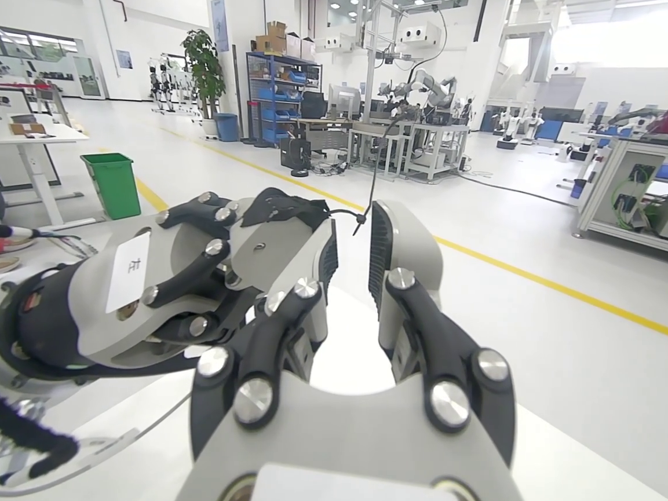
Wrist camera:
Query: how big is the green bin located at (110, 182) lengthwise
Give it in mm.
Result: about 510 millimetres
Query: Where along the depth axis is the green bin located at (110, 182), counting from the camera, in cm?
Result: about 190.8 centimetres
